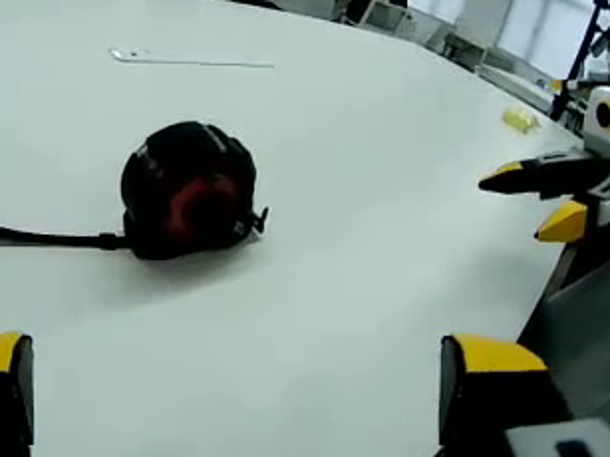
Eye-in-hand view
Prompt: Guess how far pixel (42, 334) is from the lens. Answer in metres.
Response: 0.189 metres

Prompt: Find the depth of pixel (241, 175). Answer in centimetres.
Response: 26.2 centimetres

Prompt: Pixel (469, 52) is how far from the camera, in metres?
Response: 5.297 metres

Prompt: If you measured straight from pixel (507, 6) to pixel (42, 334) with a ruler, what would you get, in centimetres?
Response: 670.5 centimetres

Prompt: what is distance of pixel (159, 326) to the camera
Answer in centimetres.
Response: 22.9 centimetres

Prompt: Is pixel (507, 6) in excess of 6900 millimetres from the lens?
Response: No

